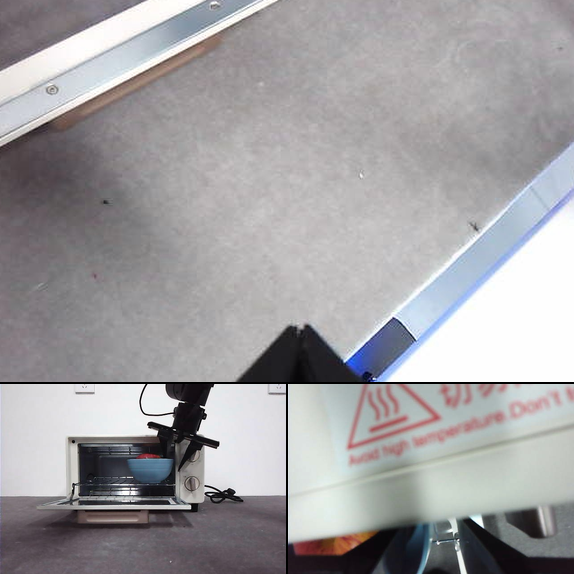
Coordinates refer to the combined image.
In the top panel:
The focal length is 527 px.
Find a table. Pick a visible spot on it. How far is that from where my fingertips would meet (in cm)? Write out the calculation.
Where the fingertips would meet: pixel (302, 363), depth ≈ 12.3 cm
Table: pixel (266, 212), depth ≈ 37.8 cm
Ahead = object depth - fingertip depth = 37.8 - 12.3 = 25.5 cm
Right of the fingertips ≈ -2.4 cm
Down from the fingertips ≈ -4.7 cm
Straight-line distance = sqrt(ahead^2 + right^2 + down^2) = sqrt(25.5^2 + (-2.4)^2 + (-4.7)^2) = 26.0 cm
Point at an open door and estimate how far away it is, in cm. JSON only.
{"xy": [92, 53], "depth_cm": 32.8}
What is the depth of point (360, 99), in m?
0.422
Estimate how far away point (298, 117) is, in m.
0.405
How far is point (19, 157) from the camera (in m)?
0.346
